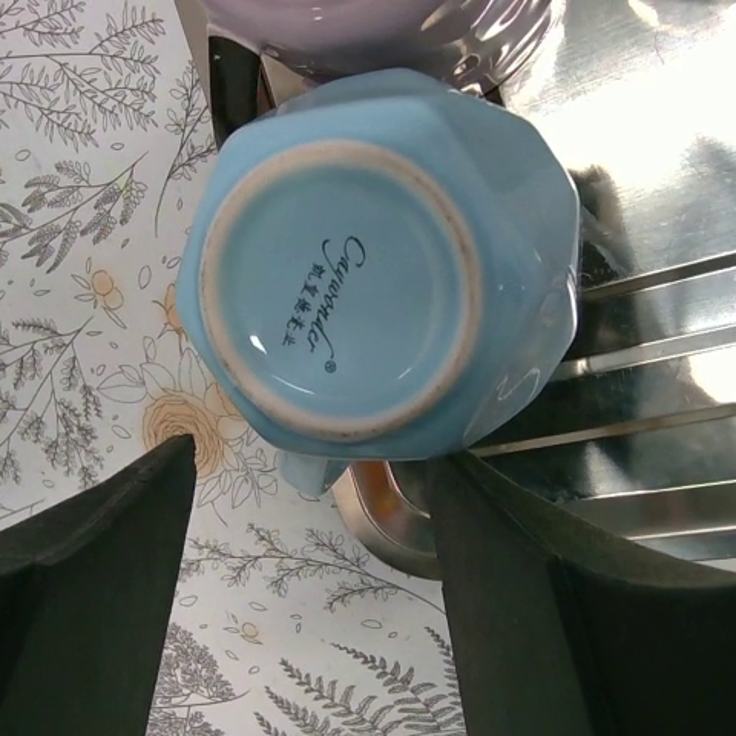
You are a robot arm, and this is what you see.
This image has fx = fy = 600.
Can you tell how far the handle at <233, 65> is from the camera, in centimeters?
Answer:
12.7 cm
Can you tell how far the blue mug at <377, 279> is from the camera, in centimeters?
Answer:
9.3 cm
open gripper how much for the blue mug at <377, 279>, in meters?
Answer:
0.069 m
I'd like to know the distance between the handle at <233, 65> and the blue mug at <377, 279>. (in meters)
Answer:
0.068 m
